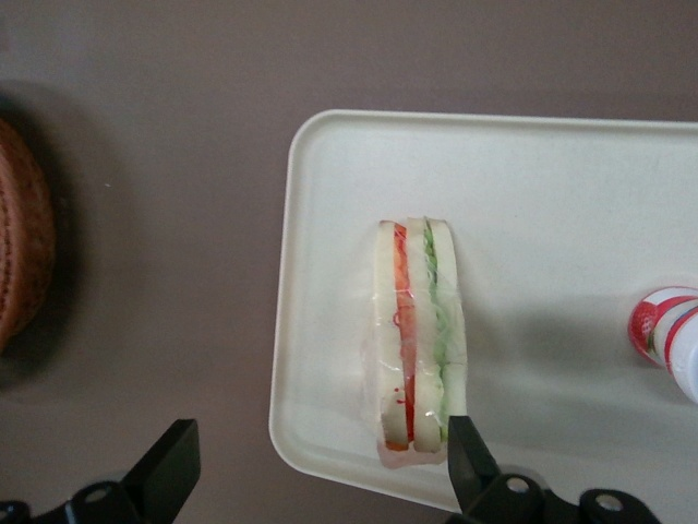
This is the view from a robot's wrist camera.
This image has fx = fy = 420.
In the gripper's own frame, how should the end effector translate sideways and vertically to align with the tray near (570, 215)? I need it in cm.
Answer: 14.8 cm right, 6.8 cm up
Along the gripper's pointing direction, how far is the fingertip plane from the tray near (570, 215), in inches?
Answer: ~4.3 in
